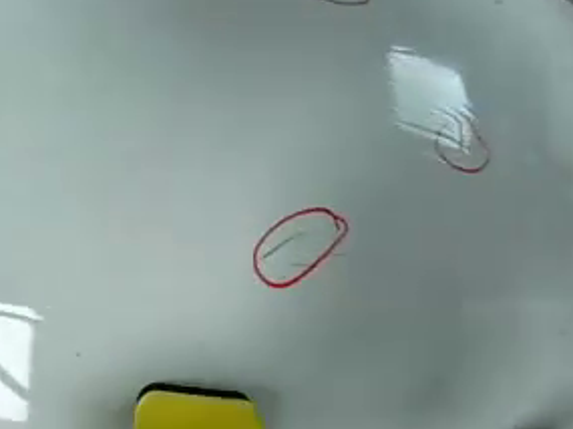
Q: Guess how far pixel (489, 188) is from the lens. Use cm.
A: 23.0
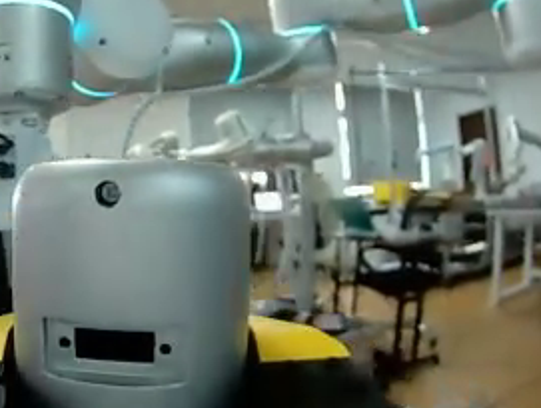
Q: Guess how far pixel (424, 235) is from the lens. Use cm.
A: 225.0
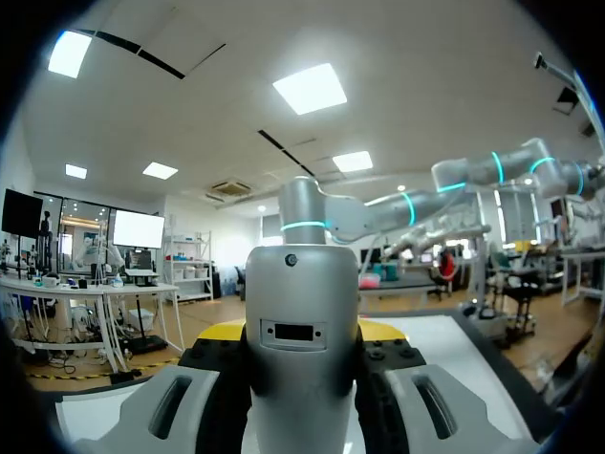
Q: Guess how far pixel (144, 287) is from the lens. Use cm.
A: 142.3
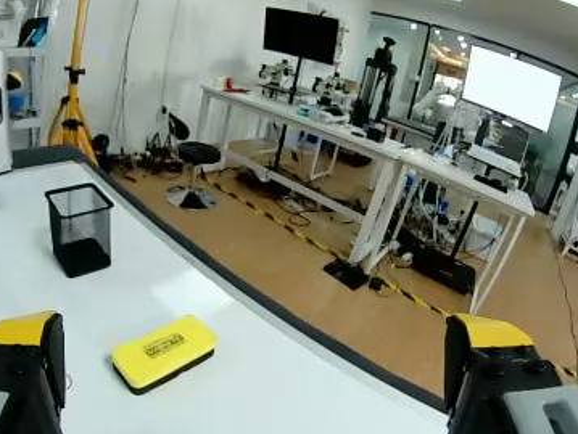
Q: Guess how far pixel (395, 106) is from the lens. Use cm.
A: 557.5
